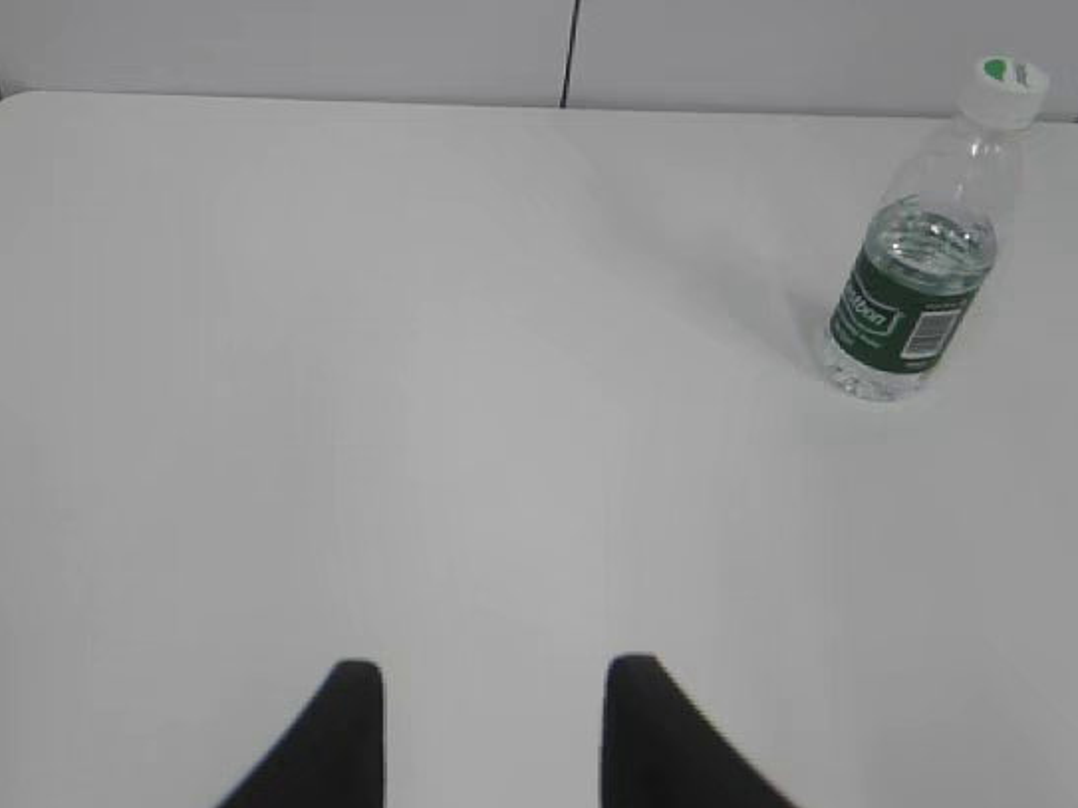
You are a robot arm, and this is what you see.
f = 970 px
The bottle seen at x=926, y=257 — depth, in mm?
467 millimetres
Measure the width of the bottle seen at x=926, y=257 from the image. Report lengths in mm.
60 millimetres
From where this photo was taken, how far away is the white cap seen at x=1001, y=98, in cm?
42.6 centimetres
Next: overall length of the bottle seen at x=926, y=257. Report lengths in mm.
174 millimetres
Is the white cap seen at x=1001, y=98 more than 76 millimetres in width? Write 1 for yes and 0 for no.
0
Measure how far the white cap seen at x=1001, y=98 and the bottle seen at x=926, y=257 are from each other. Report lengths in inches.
2.9 inches
